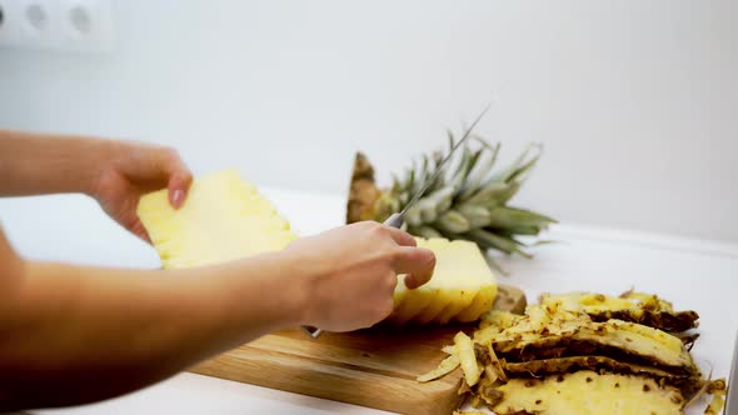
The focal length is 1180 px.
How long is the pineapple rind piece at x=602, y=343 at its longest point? roughly 15.8 cm
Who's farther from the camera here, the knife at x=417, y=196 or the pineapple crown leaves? the pineapple crown leaves
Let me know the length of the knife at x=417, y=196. roughly 25.7 cm
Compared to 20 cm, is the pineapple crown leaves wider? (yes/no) no
